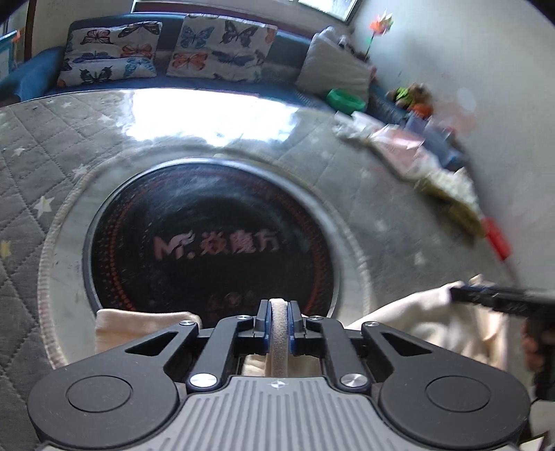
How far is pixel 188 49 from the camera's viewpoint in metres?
1.158

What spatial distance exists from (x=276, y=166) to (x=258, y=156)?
0.027 meters

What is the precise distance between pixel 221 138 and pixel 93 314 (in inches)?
10.52

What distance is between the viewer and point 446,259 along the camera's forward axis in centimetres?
33.8

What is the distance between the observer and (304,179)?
32.2cm

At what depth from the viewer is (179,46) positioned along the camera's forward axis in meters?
1.132

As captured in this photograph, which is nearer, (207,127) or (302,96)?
(207,127)

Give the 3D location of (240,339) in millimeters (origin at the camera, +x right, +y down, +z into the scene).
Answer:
(-15, 37, 95)

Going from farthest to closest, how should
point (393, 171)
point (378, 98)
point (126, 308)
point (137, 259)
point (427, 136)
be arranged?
point (378, 98)
point (427, 136)
point (393, 171)
point (137, 259)
point (126, 308)

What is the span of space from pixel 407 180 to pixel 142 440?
20.84 inches

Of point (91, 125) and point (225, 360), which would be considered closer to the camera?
point (225, 360)

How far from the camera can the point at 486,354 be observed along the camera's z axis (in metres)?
0.241

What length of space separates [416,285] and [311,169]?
20.4 centimetres

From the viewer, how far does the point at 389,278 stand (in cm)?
26.6

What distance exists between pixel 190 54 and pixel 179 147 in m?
1.420

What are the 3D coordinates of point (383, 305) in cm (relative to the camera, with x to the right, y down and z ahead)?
(10.4, 6.1, 23.9)

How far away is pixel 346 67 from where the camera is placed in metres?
1.571

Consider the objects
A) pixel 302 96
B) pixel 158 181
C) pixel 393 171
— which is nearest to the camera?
pixel 158 181

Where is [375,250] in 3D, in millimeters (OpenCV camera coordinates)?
(111, 8, 285)

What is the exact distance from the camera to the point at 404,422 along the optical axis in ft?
0.130

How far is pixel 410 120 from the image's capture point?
141.7 centimetres

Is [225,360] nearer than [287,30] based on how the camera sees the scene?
Yes

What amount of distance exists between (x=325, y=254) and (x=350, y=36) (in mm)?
2914
